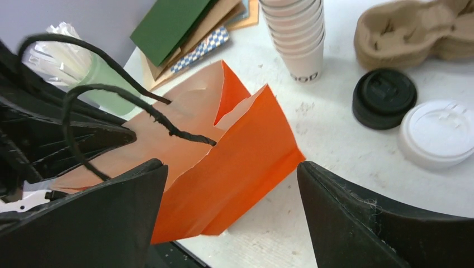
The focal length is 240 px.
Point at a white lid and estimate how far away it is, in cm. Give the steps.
Location: (438, 134)
Edge pixels: (436, 100), (436, 169)
Size in the image = 169 - 100 = 69 px
Actual size: about 10.0 cm
Distance = focal length * actual size / size in the image = 240 * 10.0 / 69 = 34.8 cm
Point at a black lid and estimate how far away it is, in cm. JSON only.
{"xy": [383, 97], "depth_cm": 36.9}
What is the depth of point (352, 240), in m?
0.080
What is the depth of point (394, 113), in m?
0.362
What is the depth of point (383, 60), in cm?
37.8
